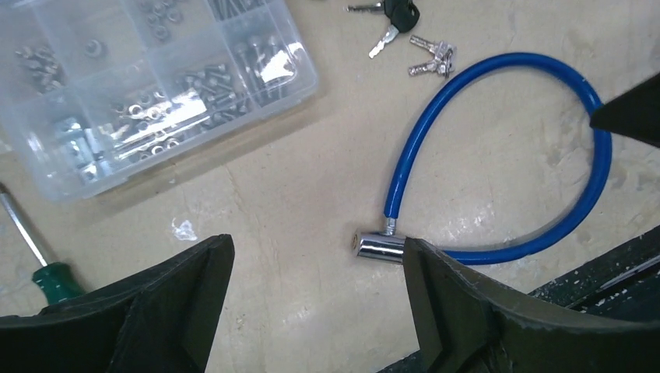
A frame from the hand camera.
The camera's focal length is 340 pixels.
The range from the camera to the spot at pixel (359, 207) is 28 centimeters.
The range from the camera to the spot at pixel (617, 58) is 31 centimeters.
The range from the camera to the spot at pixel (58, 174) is 22 centimeters.
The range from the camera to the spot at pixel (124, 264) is 26 centimeters.
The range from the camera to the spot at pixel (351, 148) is 28 centimeters.
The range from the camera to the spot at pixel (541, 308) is 7 centimeters.
